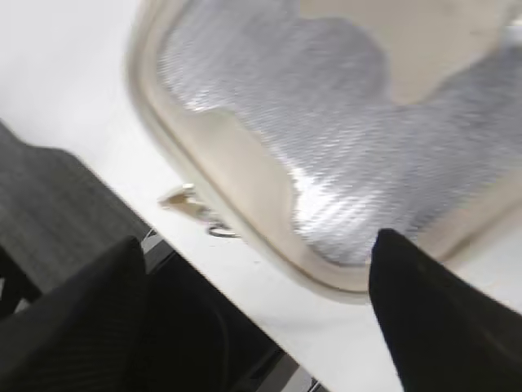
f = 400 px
Fingertips: closer than 8 cm to the blurred sliders seen at <192, 208>?

nope

